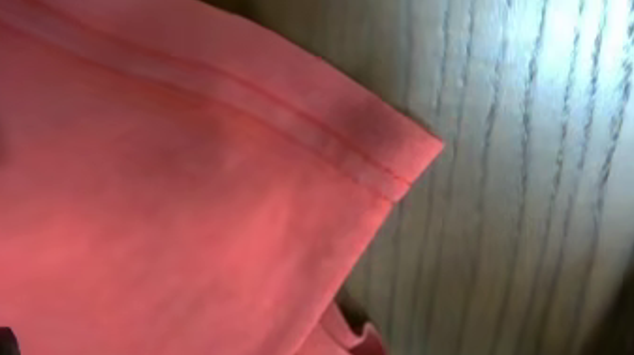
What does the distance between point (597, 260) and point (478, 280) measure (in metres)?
0.032

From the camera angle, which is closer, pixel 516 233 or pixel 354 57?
pixel 354 57

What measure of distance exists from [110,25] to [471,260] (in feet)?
0.347

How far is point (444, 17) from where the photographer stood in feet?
0.423

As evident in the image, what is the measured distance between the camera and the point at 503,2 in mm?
127

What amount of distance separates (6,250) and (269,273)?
0.066m

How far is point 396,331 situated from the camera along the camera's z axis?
175 millimetres

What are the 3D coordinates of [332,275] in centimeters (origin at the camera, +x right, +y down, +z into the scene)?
(0.4, 2.4, 15.5)

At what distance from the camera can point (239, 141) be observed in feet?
0.459

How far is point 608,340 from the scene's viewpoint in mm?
179

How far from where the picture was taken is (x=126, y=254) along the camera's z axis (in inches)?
6.03

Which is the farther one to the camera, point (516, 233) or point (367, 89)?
point (516, 233)

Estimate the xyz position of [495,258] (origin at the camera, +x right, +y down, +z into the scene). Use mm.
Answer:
(47, 21, 162)

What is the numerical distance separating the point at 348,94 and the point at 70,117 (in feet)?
0.205

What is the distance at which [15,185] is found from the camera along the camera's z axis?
0.470ft

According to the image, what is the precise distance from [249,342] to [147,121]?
6.5 centimetres

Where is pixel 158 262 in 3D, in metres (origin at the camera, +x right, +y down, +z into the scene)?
(-0.039, 0.021, 0.154)

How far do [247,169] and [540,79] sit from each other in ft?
0.230

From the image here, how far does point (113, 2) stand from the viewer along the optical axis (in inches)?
4.76

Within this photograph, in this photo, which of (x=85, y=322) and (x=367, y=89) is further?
(x=85, y=322)

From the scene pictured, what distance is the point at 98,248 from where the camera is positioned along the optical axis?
0.500ft
